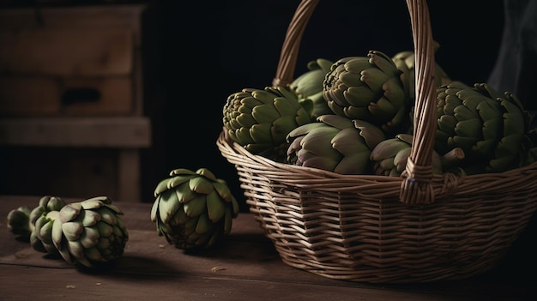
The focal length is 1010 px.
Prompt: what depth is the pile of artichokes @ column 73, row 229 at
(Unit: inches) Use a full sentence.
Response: Looking through the camera, the pile of artichokes @ column 73, row 229 is about 43.2 inches away.

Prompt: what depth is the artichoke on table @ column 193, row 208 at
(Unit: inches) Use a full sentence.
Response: Looking through the camera, the artichoke on table @ column 193, row 208 is about 44.6 inches away.

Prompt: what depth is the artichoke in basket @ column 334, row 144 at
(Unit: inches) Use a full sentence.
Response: Looking through the camera, the artichoke in basket @ column 334, row 144 is about 40.8 inches away.

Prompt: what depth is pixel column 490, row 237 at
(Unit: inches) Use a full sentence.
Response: Looking through the camera, pixel column 490, row 237 is about 41.3 inches away.

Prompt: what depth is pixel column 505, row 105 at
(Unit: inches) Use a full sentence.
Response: Looking through the camera, pixel column 505, row 105 is about 41.8 inches away.

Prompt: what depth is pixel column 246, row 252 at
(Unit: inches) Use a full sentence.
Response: Looking through the camera, pixel column 246, row 252 is about 46.4 inches away.

